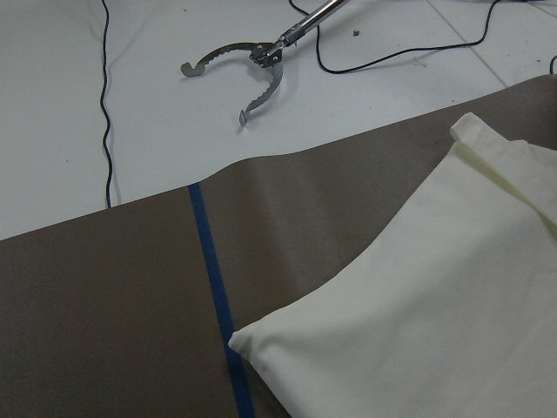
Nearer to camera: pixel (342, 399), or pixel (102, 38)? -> pixel (342, 399)
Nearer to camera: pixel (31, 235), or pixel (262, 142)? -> pixel (31, 235)
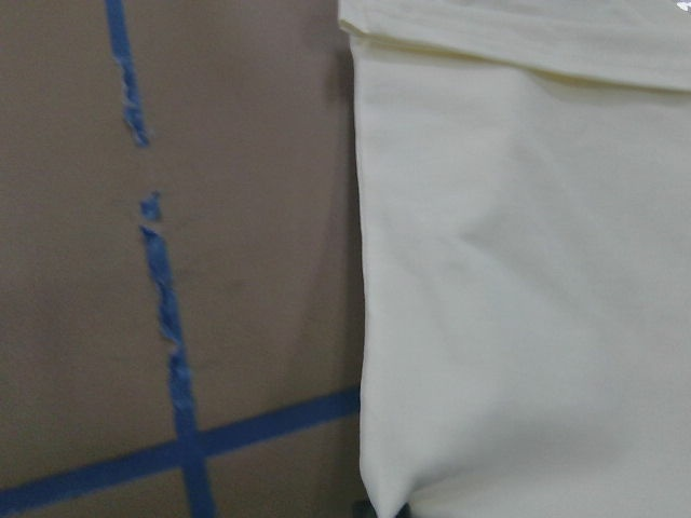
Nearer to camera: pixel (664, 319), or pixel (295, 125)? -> pixel (664, 319)
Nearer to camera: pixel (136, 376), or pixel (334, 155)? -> pixel (136, 376)
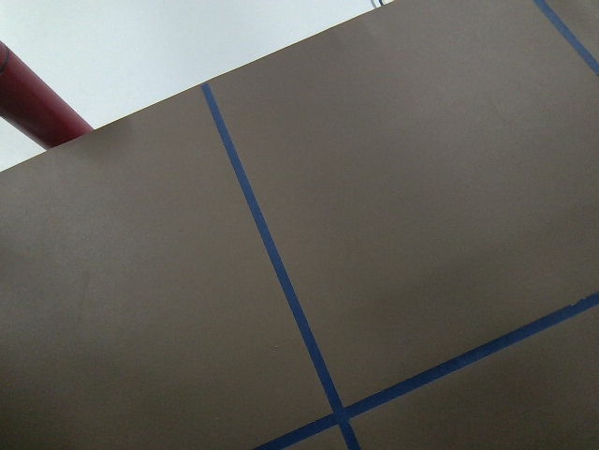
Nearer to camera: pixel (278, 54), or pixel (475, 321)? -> pixel (475, 321)
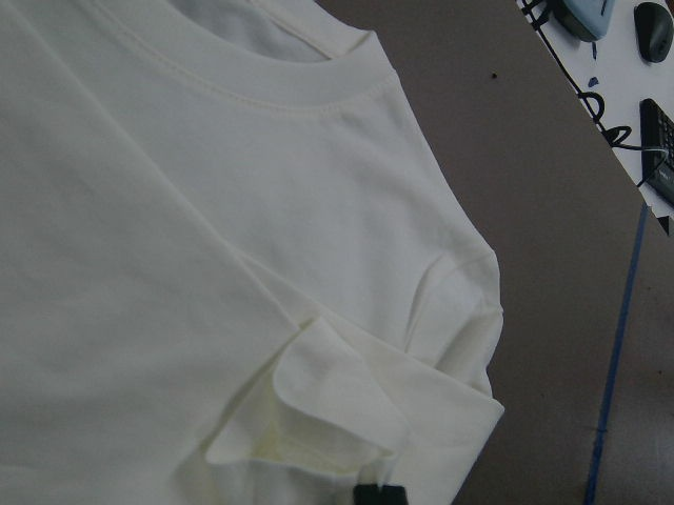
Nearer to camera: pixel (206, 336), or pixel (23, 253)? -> pixel (23, 253)
